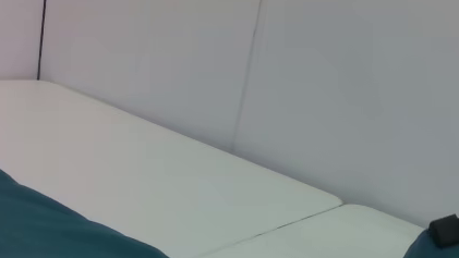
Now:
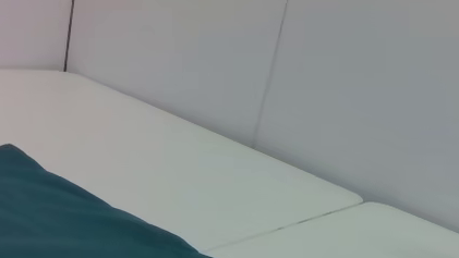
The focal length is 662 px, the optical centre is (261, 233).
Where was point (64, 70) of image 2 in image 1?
[38, 78]
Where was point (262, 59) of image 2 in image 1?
[237, 63]
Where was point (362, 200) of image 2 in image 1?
[341, 203]
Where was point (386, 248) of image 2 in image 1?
[366, 251]
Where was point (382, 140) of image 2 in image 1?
[359, 142]
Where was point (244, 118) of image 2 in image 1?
[221, 122]
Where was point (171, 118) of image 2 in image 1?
[148, 124]
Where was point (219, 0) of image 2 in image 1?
[192, 5]
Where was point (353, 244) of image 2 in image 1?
[333, 248]
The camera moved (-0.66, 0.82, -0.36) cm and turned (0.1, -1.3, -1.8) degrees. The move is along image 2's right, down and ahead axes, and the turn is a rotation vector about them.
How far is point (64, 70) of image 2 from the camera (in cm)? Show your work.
Match in image 1: (38, 78)
Lens distortion: small
Without the rotation = (38, 78) rotated by (-0.1, 1.3, 1.8) degrees = (60, 74)
Parallax in x = 60 - 64 = -4 px, too small to triangulate
Depth by eye ≈ 116.0 cm
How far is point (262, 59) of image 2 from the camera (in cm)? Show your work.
Match in image 1: (237, 63)
Lens distortion: small
Without the rotation = (237, 63) rotated by (-0.1, 1.3, 1.8) degrees = (257, 64)
Parallax in x = 257 - 262 = -5 px, too small to triangulate
Depth by eye ≈ 95.6 cm
